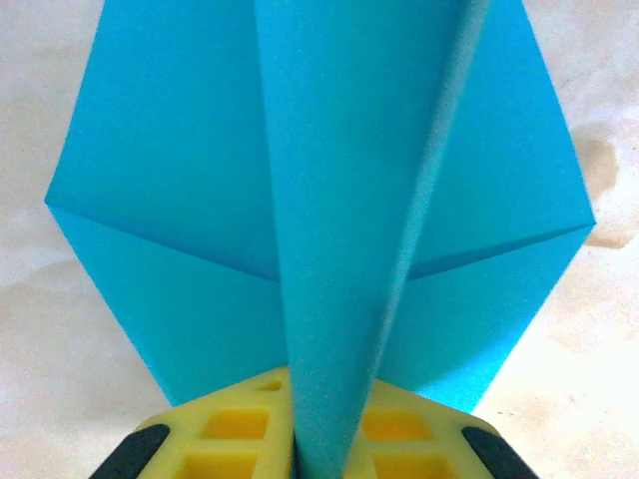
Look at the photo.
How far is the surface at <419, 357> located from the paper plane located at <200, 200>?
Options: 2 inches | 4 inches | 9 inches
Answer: 2 inches
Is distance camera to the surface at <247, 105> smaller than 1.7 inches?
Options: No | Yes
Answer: No
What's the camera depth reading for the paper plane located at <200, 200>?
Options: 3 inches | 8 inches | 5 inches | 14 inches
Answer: 3 inches
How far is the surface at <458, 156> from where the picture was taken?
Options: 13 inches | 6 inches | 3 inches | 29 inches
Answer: 3 inches
